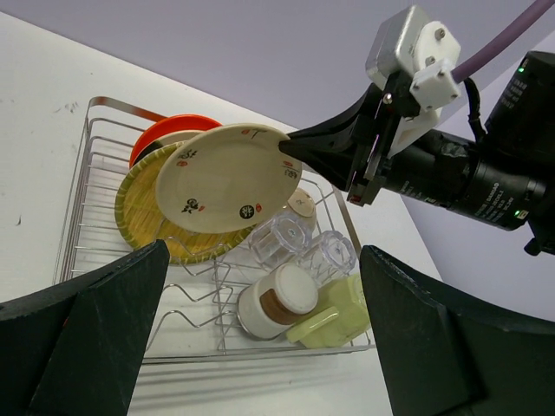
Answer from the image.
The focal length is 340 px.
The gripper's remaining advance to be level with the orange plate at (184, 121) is twenty-seven centimetres.
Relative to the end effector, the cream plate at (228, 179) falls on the left.
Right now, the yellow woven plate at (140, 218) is twenty-nine centimetres from the gripper tips.
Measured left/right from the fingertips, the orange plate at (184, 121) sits eleven centimetres to the left.
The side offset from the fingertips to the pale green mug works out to eight centimetres to the right.
